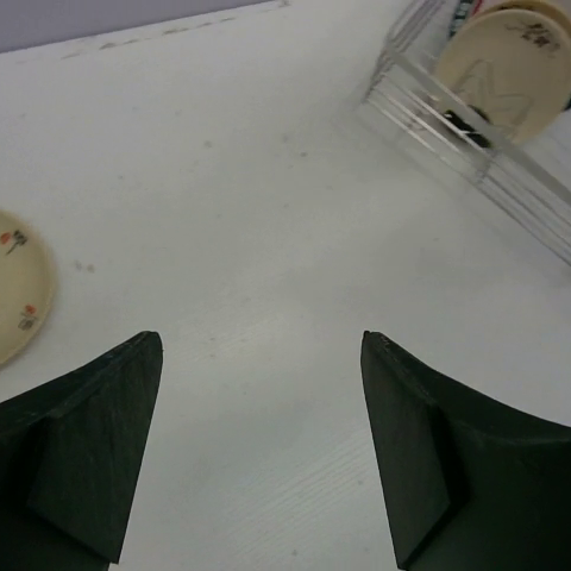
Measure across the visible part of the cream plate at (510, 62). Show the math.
Physical size ≈ 14.7 cm
Edge pixels: (466, 24), (564, 107)
Size in pixels = √((564 - 466)² + (107 - 24)²) = 128 px
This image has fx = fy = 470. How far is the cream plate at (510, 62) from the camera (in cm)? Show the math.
Depth = focal length · physical size / size in pixels = 470 · 14.7 / 128 = 54.0 cm
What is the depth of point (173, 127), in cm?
48.1
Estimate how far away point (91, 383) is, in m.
0.099
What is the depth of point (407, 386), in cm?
9.9
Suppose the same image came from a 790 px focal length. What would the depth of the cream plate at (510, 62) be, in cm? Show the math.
Depth = focal length · physical size / size in pixels = 790 · 14.7 / 128 = 90.7 cm
